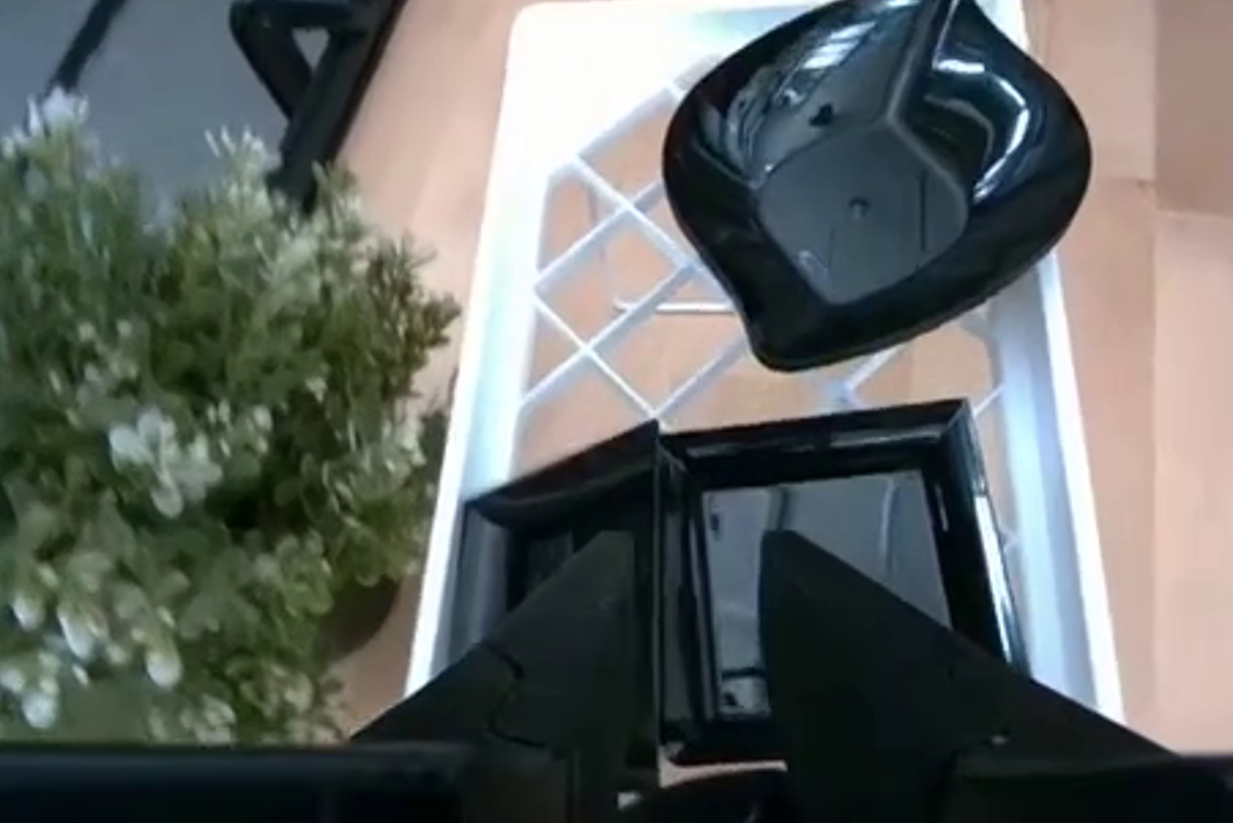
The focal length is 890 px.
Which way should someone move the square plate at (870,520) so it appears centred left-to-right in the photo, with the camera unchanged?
left

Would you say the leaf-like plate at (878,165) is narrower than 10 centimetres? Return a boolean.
true

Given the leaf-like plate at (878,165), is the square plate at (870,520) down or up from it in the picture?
down

